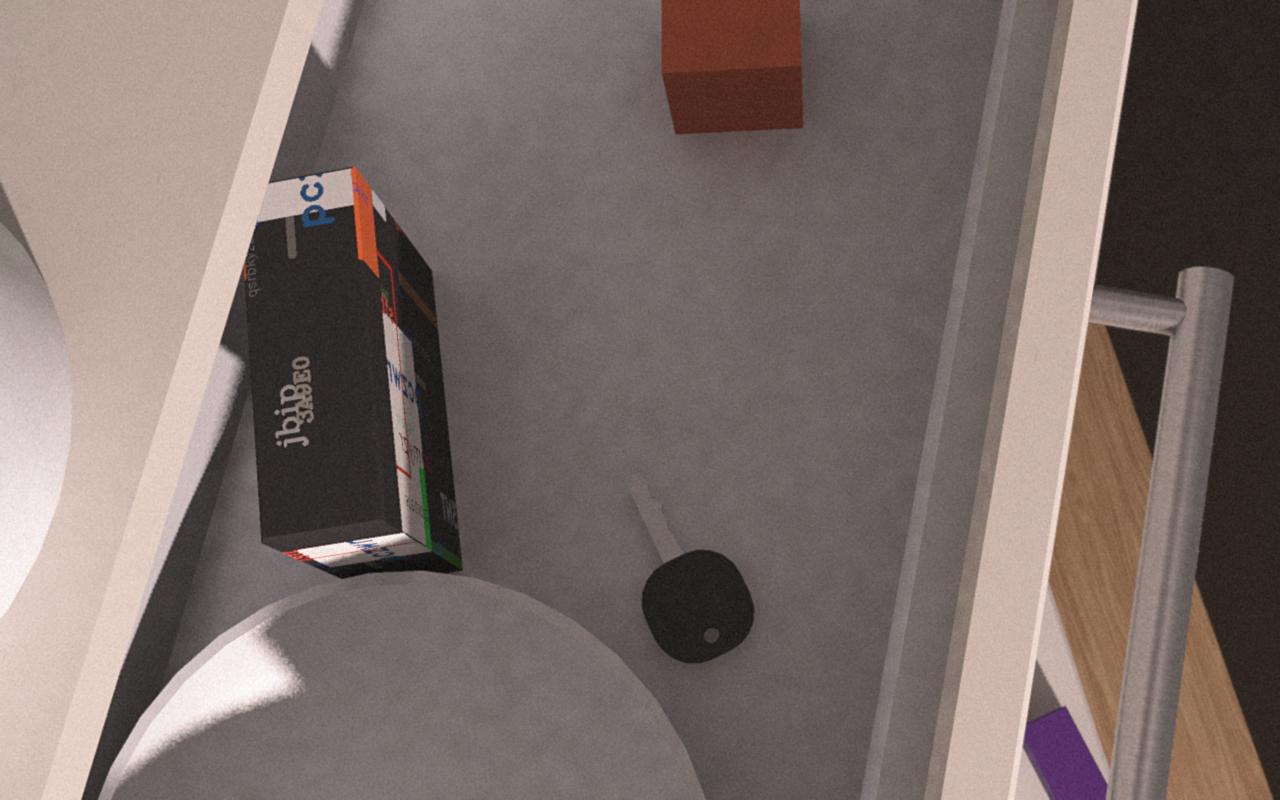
Q1. Could you work out the distance between the box near (347, 384) and the key near (690, 592)? Give it in centimeters. Reply in plain English.
A1. Going straight from the box near (347, 384) to the key near (690, 592) covers 10.2 cm.

Q2. Please tell me the depth of the cube near (732, 65) as seen from the camera. Give it in centimeters. Reply in plain English.
A2. The cube near (732, 65) has a depth from the camera of 35.8 cm.

Q3. Determine whether the point at (840, 315) or the point at (987, 505) is closer to the camera. Reply in plain English.
A3. Of the point at (987, 505) and the point at (840, 315), the one nearer the lens is the point at (987, 505).

Q4. How far back from the lens is the box near (347, 384)? Give it in centimeters. Reply in plain English.
A4. From where the picture was taken, the box near (347, 384) is about 31.1 cm away.

Q5. How distant is the point at (318, 695) from the cube near (732, 65)? Give it in centimeters. Reply in plain English.
A5. Taking depth into account, the cube near (732, 65) and the point at (318, 695) are 18.7 cm apart.

Q6. Which is further off, the point at (338, 223) or the point at (1120, 46)? Reply in plain English.
A6. In terms of distance to the camera, between the point at (338, 223) and the point at (1120, 46) the larger belongs to the point at (338, 223).

